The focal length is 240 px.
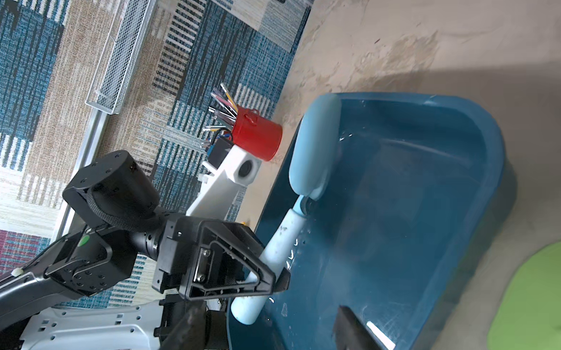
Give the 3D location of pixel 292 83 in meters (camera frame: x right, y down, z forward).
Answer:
(0.028, -0.215, 0.619)

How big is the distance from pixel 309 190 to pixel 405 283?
0.130 meters

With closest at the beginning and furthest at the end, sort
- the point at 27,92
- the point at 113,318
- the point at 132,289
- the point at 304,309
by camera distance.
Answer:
the point at 304,309 < the point at 113,318 < the point at 27,92 < the point at 132,289

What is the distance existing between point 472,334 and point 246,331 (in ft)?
0.940

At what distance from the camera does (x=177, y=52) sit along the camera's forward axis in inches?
24.46

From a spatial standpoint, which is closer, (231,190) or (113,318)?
(231,190)

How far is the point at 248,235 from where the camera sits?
0.835 ft

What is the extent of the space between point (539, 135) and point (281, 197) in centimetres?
27.5

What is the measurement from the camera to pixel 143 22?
0.552m

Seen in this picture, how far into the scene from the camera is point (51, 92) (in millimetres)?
532

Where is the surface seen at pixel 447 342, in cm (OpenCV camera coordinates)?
(13.0, 12.2, 19.1)

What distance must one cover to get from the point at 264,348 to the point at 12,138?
0.686 metres

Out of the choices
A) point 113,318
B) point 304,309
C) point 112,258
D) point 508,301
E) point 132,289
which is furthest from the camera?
point 132,289

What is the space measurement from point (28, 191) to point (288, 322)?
668 millimetres

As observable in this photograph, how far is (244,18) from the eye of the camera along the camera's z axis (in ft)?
2.194

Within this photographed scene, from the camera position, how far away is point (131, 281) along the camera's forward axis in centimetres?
66.7

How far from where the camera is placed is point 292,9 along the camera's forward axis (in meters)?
0.717

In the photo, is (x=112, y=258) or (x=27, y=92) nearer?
(x=112, y=258)

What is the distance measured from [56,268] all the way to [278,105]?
54.3 centimetres

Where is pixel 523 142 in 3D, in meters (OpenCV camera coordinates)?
(0.182, -0.023, 0.191)

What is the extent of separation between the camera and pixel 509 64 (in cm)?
21.5

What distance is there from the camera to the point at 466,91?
0.787 feet

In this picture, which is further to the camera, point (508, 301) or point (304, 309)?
point (304, 309)
